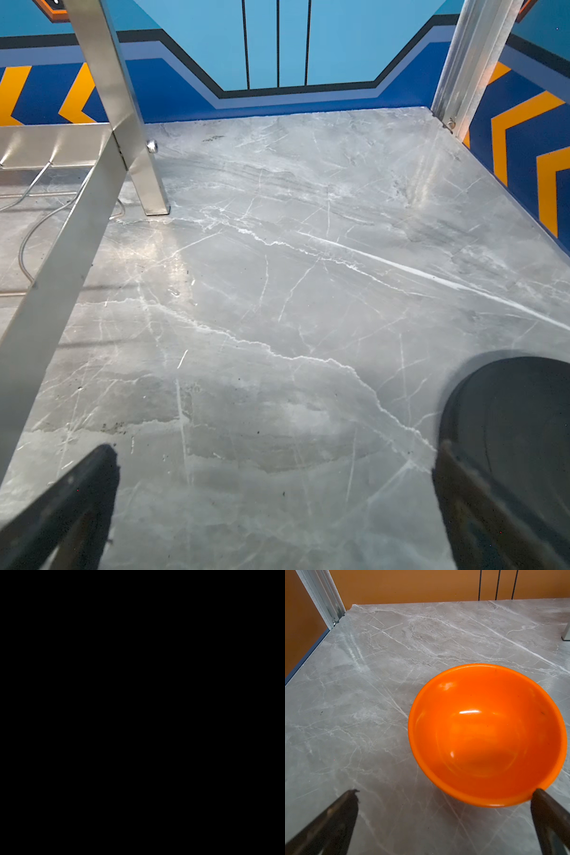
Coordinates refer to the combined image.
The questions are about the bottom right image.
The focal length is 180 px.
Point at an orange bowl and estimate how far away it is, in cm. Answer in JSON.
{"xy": [486, 734], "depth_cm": 16.1}
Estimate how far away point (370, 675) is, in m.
0.255
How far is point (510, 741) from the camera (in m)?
0.153
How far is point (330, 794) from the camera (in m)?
0.159
